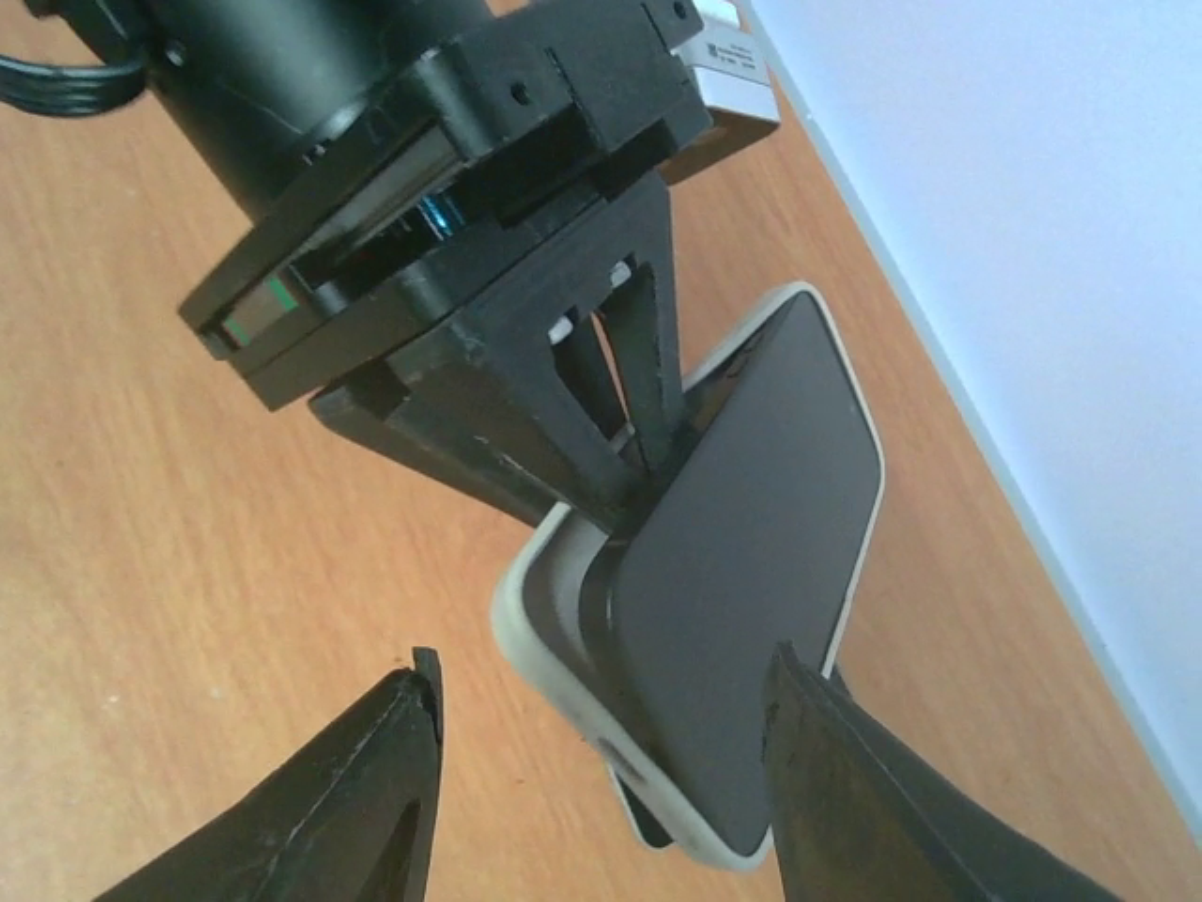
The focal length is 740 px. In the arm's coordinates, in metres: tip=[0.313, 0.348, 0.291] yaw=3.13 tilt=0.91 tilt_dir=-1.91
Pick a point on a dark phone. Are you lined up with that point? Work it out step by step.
Dark phone: pixel (733, 568)
Going straight down, the gripper lands at: (370, 734)
Error right in the image ≈ 0.043 m
Error up in the image ≈ 0.028 m
Image right, in the arm's axes = (cos(yaw), sin(yaw)) = (cos(3.13), sin(3.13)) = (-1.000, 0.012)
Image up, in the arm's axes = (-sin(yaw), cos(yaw)) = (-0.012, -1.000)
Move = error right · image right + error up · image up = 0.043 · (-1.000, 0.012) + 0.028 · (-0.012, -1.000) = (-0.043, -0.027) m
New position = tip + move = (0.313, 0.348) + (-0.043, -0.027) = (0.270, 0.321) m
Distance to move = √((-0.043)² + (-0.027)²) = 0.051 m
Lined up (within 0.02 m)? 0.051 ≥ 0.02, so no
